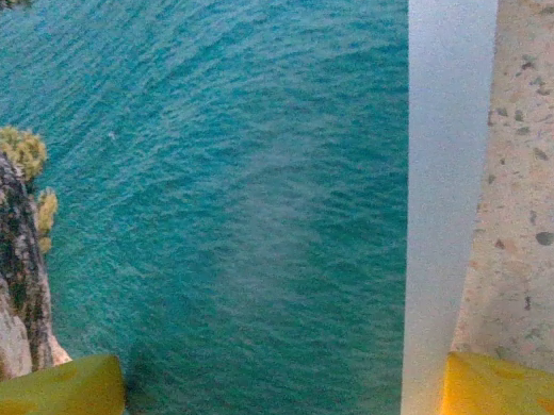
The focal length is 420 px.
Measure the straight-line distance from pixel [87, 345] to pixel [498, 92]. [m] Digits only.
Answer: 0.128
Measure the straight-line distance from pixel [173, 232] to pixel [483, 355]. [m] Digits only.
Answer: 0.077
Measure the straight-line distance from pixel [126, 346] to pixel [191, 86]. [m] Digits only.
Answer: 0.072
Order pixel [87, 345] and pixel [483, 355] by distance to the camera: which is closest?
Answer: pixel [483, 355]
